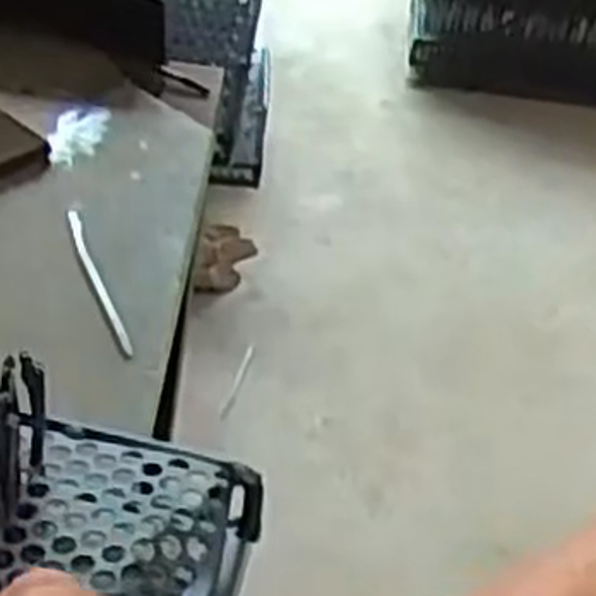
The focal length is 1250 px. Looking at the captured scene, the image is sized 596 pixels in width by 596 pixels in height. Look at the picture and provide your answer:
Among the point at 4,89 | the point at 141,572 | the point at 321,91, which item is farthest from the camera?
the point at 321,91

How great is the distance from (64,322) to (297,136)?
100.9 cm

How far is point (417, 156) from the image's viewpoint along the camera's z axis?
158.7cm

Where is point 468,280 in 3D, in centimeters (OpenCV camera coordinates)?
(19.0, -2.2, 143.1)

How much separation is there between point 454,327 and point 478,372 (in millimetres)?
68

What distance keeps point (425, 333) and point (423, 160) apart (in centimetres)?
31.7

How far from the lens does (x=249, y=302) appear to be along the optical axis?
134.8 cm

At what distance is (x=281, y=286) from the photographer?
1.37m

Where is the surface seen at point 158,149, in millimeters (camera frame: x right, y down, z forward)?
(-81, -86, 716)

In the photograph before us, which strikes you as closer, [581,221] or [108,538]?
[108,538]

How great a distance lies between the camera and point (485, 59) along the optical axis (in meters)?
1.65

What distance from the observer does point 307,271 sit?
140.1 centimetres

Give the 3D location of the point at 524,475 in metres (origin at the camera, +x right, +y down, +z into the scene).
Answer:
(0.214, 0.167, 1.239)

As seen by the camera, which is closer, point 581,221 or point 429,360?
point 429,360

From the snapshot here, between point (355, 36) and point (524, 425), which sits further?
point (355, 36)

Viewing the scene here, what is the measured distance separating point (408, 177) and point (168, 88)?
0.82 metres

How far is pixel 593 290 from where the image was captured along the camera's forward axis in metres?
1.44

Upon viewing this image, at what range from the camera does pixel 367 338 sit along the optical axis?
52.47 inches

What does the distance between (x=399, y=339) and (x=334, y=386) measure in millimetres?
102

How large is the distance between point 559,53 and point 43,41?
1.02 meters

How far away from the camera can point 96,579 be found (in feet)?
1.36

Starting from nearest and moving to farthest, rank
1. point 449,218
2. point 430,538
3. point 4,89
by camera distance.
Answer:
point 4,89 < point 430,538 < point 449,218

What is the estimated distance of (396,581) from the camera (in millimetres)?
1148
